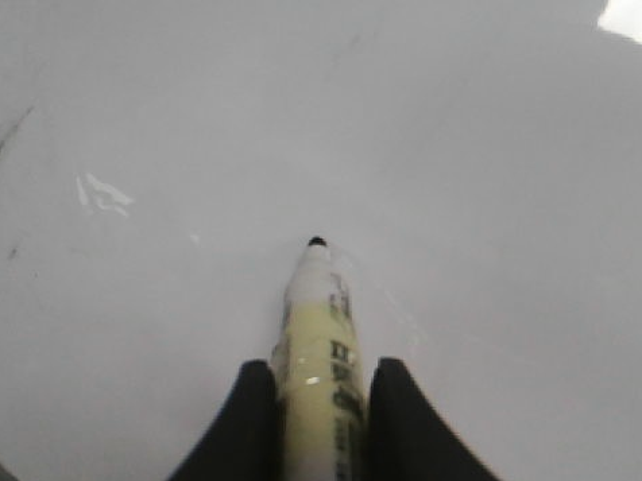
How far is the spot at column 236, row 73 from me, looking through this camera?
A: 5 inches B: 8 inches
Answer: B
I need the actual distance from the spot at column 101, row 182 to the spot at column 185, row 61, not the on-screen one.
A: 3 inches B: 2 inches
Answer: B
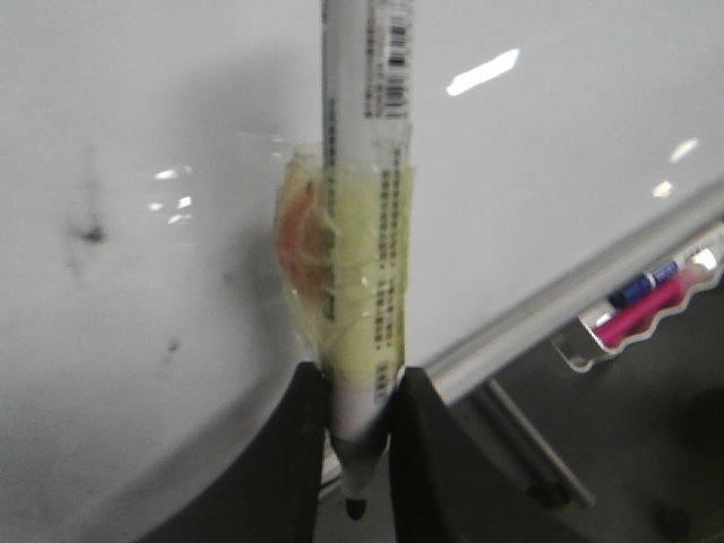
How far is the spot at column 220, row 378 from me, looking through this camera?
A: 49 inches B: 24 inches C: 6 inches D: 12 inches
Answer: C
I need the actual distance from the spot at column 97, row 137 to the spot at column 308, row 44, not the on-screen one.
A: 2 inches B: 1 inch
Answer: A
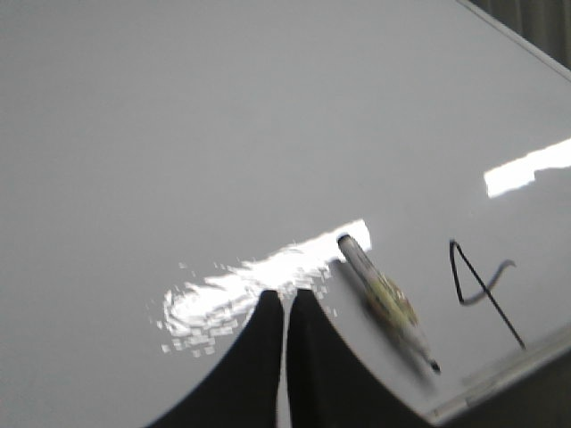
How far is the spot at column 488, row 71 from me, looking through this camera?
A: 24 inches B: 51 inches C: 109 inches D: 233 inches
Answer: A
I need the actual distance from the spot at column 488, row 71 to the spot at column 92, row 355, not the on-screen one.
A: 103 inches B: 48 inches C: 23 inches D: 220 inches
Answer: C
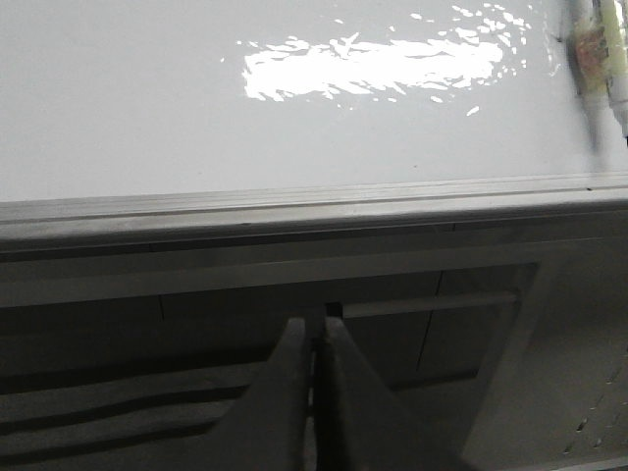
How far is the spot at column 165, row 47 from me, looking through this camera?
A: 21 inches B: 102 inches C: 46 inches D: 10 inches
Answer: D
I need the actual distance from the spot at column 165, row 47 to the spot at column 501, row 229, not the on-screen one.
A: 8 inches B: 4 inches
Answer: A
